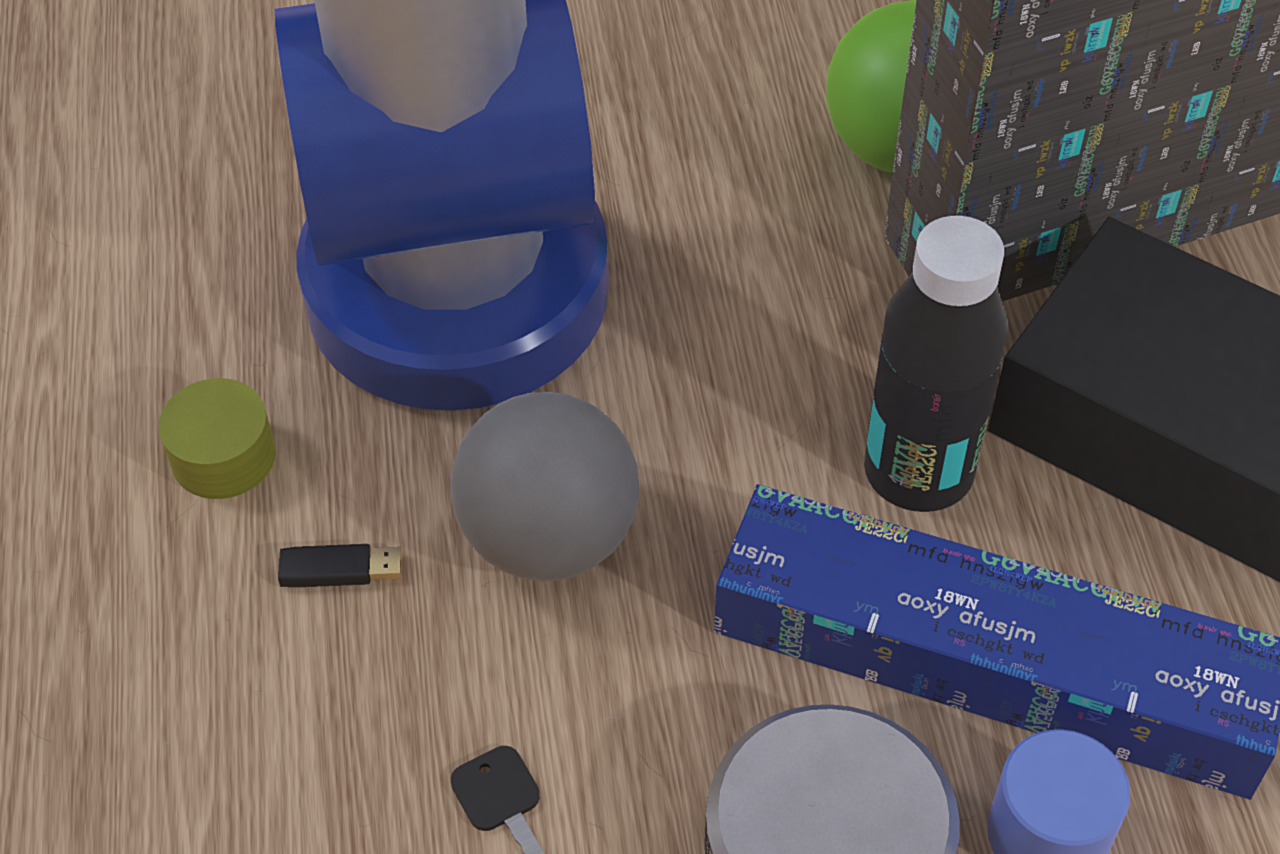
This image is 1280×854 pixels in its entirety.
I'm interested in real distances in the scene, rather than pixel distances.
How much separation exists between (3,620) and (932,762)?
0.35 meters

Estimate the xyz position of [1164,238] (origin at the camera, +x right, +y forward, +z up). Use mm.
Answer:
(224, 837, 81)

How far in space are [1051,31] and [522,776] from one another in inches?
12.90

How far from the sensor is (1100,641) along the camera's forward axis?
0.69 m

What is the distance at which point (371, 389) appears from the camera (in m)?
0.80

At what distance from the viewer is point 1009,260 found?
0.81m

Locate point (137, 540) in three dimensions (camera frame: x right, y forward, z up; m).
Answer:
(-0.196, 0.762, -0.044)

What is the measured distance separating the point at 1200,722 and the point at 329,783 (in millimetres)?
306

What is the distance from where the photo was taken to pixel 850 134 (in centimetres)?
84.4

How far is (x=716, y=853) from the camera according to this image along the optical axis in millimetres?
649

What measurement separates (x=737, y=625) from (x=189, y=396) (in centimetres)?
23.5

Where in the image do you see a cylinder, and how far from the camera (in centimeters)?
(1058, 797), 65.1 centimeters

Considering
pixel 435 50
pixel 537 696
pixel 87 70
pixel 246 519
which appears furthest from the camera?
pixel 87 70

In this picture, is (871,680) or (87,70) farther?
(87,70)

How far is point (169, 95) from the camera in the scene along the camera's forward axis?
35.68 inches

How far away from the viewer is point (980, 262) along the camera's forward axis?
670 millimetres

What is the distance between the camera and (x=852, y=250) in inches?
33.34

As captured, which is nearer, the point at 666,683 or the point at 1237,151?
the point at 666,683

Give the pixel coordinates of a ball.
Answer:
(544,486)
